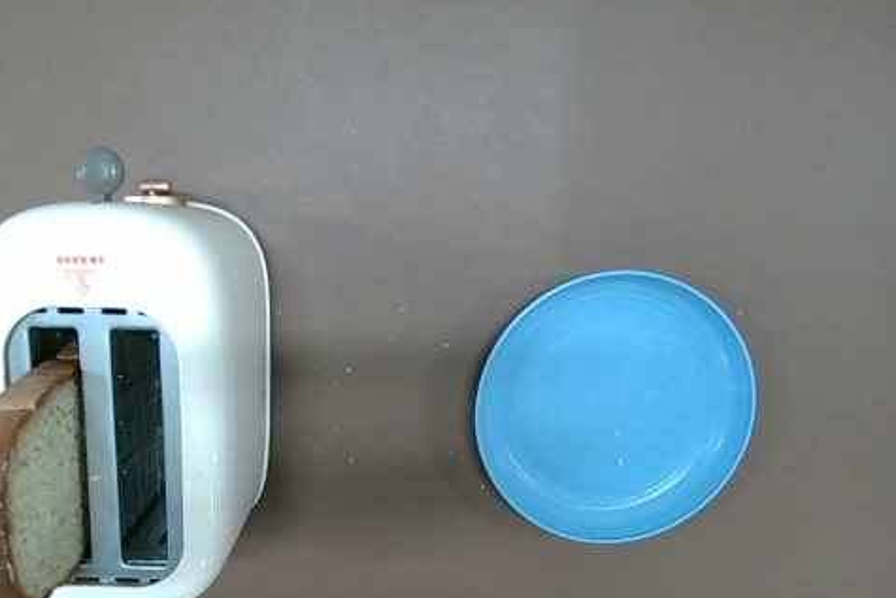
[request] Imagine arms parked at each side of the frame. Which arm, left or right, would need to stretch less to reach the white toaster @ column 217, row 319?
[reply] left
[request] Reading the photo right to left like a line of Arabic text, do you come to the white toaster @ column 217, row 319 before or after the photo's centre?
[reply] after
